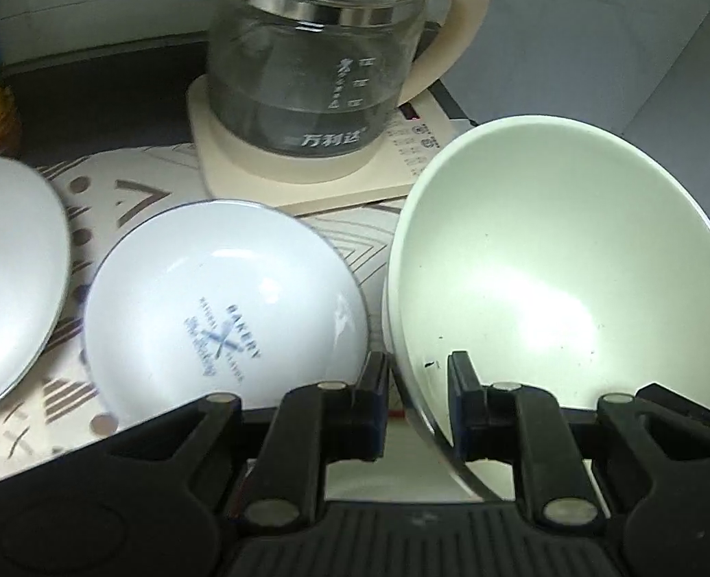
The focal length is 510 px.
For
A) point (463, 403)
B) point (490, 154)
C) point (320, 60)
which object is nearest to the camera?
point (463, 403)

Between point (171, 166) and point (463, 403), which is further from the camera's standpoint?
point (171, 166)

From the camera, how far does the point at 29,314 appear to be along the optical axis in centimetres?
28.6

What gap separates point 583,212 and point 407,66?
0.187m

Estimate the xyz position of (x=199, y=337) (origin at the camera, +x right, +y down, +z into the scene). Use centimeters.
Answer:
(-9.7, 3.1, 30.7)

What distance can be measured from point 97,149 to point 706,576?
0.424m

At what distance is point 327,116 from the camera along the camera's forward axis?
30.6 cm

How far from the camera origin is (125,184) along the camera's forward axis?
0.348m

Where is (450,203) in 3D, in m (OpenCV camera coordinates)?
(0.034, -0.030, 0.179)

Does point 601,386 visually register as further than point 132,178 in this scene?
No

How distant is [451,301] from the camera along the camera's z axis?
19.4cm

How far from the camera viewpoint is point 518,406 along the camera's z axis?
3.75 inches

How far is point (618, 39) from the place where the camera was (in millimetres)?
617

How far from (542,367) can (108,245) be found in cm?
28.6

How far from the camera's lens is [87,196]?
34.0 cm

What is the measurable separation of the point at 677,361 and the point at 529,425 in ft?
0.452

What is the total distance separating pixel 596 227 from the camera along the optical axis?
7.67 inches

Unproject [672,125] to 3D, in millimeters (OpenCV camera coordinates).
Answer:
(576, -293, 769)

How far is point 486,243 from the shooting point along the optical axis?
7.79 inches

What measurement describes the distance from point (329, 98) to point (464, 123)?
0.221m

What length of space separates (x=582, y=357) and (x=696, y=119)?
0.785 meters

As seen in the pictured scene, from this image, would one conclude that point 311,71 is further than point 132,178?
No

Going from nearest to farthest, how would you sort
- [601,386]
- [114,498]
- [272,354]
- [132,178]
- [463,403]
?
[114,498]
[463,403]
[601,386]
[272,354]
[132,178]
